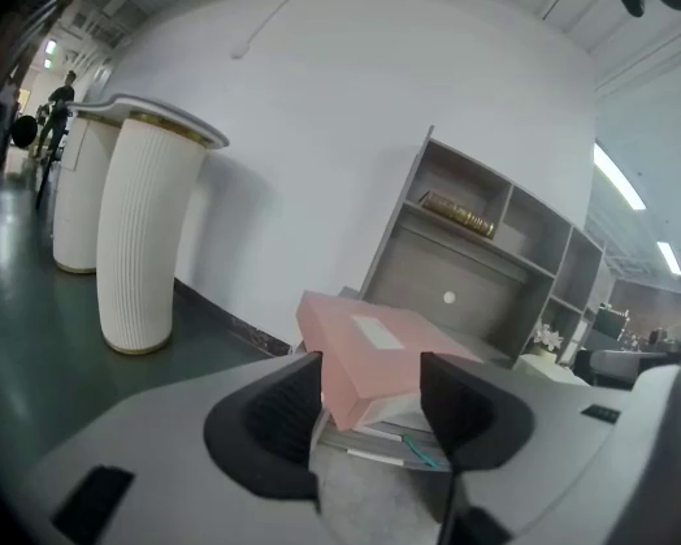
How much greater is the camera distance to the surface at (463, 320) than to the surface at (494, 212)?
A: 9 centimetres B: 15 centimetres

B

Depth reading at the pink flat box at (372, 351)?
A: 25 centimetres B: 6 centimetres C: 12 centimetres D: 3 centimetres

A

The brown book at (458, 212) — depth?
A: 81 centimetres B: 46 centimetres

B

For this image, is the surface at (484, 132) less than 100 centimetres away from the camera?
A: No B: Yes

B

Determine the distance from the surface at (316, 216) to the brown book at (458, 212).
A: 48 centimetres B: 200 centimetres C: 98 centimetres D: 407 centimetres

A

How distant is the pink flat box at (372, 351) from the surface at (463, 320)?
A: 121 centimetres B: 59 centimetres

B

